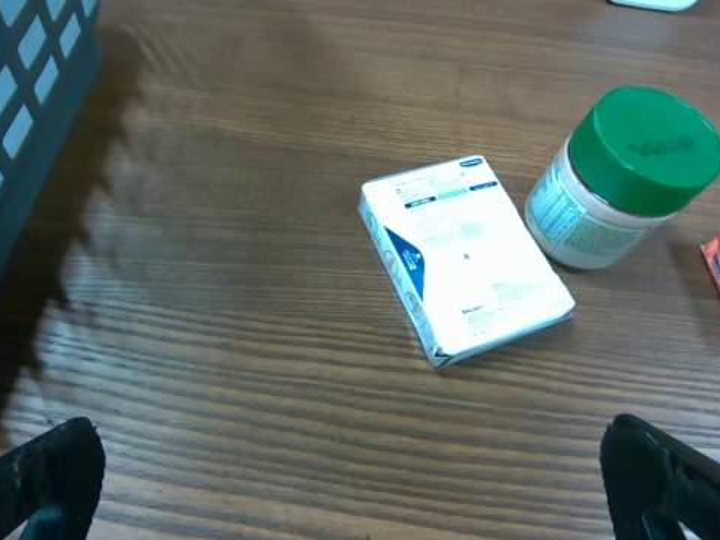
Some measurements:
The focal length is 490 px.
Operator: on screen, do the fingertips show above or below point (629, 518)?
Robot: above
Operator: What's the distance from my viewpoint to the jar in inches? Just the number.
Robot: 8.9
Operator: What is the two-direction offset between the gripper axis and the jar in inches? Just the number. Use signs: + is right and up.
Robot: 5.3, 0.8
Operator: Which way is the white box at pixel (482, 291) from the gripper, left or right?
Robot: right
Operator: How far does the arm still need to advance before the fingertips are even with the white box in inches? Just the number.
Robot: 6.0
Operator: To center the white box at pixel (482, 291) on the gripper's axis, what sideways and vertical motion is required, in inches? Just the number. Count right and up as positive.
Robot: 2.6, -1.9
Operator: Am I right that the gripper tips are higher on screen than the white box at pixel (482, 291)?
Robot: no
